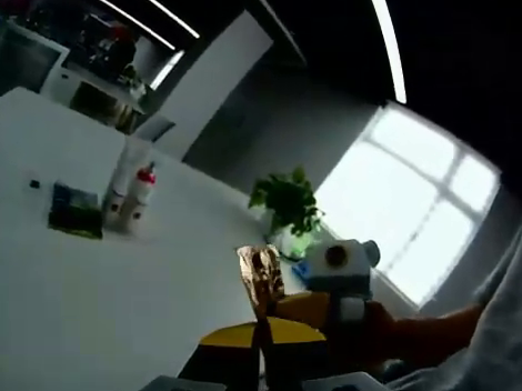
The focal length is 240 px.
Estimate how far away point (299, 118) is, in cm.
303.6
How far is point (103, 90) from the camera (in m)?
1.83
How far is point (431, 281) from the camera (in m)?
1.84
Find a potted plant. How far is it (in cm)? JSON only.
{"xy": [285, 196], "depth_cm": 121.7}
